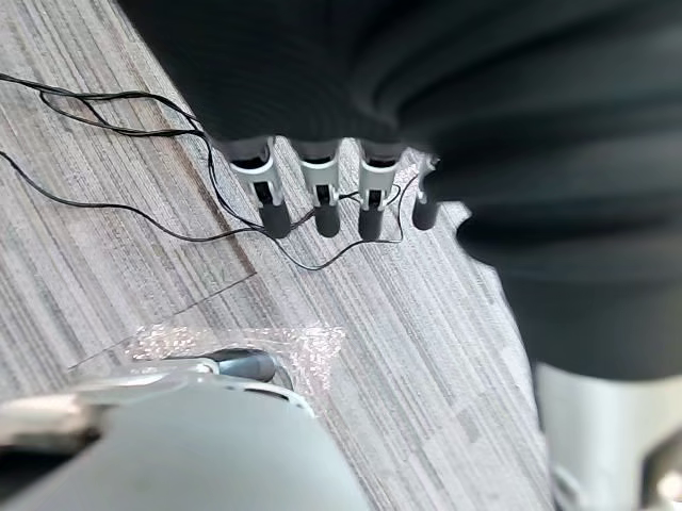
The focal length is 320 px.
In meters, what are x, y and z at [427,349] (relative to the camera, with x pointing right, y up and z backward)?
(0.157, -0.170, -0.650)

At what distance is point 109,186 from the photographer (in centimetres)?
55.8

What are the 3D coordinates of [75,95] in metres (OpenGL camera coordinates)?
(-0.484, 0.300, -0.566)

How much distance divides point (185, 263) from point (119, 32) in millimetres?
451

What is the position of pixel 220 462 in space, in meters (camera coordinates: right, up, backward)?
(-0.046, -0.070, -0.114)

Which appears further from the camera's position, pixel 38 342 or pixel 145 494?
pixel 38 342

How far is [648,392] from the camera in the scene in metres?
0.068

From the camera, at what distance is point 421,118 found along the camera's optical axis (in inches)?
2.55

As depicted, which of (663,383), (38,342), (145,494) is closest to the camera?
(663,383)

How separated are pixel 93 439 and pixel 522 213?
0.149 metres

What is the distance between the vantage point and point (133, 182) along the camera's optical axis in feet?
1.866

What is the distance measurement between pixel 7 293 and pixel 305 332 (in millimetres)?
467

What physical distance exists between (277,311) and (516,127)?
22.63 inches

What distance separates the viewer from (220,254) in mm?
586

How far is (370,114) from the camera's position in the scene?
77mm

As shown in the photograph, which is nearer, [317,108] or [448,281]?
[317,108]

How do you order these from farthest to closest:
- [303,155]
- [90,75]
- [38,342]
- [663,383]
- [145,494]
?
[90,75] → [38,342] → [303,155] → [145,494] → [663,383]

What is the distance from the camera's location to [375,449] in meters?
0.606

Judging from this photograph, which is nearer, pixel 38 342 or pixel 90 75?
pixel 38 342

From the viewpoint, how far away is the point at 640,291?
0.059 metres

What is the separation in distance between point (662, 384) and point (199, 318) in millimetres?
599

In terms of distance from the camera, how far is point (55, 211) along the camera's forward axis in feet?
1.746

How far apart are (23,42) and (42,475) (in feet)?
2.647
